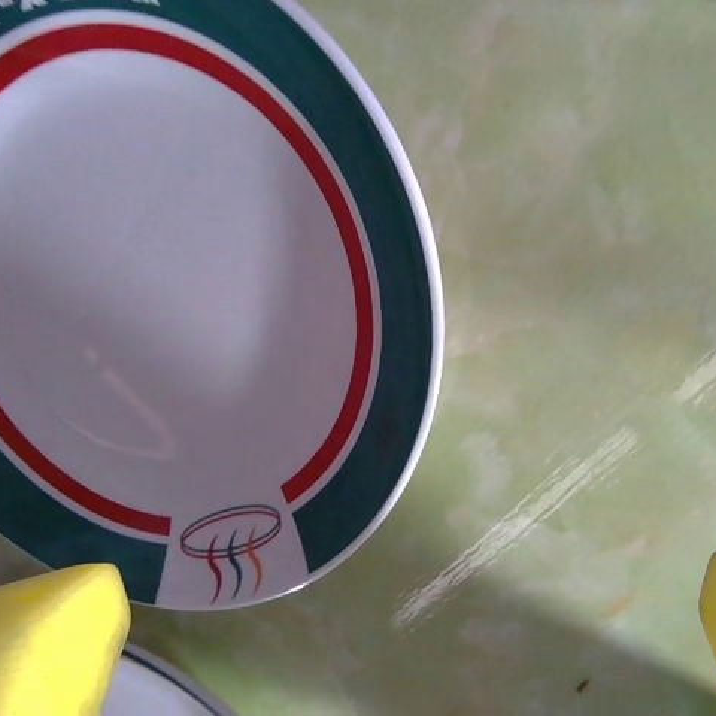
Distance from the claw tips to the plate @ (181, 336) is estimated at 5.1 inches.
